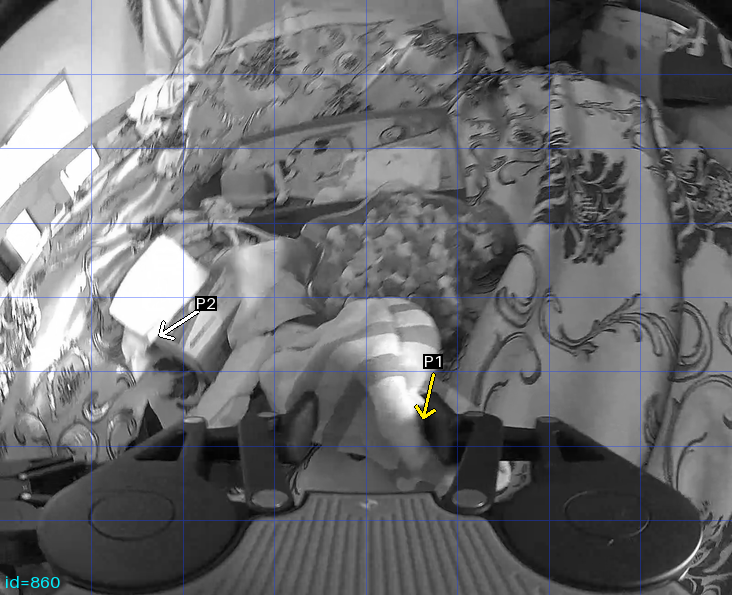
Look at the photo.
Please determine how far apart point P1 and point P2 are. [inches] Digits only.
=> 9.1
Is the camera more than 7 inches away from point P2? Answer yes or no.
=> yes
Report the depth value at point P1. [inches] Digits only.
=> 4.5
